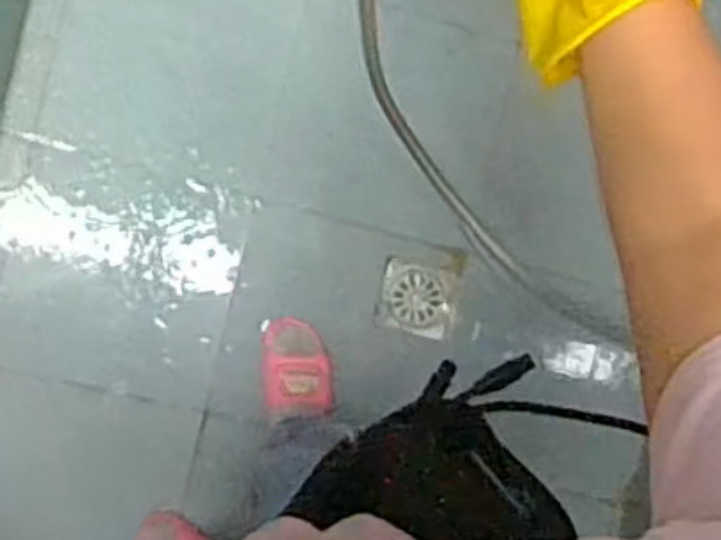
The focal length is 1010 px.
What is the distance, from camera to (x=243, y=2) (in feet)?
4.602

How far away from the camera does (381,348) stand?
1.439 metres

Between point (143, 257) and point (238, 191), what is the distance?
157 millimetres

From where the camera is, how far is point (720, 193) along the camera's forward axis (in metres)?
0.413

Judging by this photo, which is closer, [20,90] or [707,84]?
[707,84]

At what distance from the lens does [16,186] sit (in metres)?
1.377

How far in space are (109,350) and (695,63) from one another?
3.575 ft

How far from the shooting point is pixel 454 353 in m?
1.435

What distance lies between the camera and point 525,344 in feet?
4.644

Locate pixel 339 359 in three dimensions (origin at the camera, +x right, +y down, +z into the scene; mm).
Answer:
(-29, 126, 1434)

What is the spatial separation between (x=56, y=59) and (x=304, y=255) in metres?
0.419

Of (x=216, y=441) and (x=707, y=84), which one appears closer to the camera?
(x=707, y=84)

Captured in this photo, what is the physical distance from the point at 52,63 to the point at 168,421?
505mm

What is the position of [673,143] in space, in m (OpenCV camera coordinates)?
(0.134, -0.054, 0.428)

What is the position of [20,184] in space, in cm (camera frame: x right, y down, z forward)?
(-45.2, -11.4, 137.8)

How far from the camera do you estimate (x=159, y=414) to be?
55.19 inches

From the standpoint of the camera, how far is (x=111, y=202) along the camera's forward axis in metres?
1.400

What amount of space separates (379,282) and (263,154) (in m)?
0.241

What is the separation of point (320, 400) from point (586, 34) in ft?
3.176

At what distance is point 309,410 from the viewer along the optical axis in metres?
1.360
